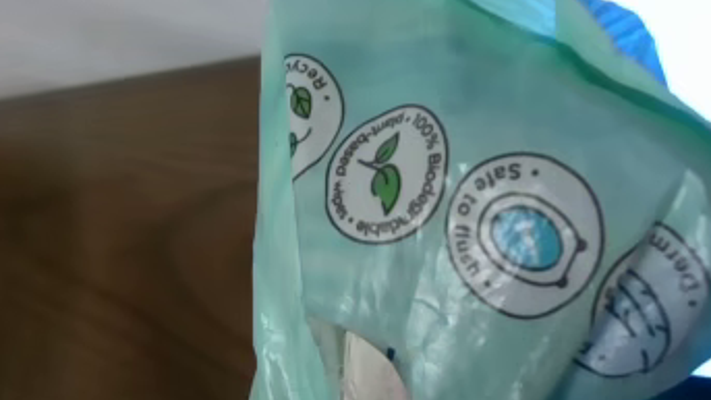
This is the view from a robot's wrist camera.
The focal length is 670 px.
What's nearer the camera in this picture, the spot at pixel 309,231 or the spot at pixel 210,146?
the spot at pixel 309,231
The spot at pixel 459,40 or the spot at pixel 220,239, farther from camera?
the spot at pixel 220,239
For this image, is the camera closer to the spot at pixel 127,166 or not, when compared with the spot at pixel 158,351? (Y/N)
N
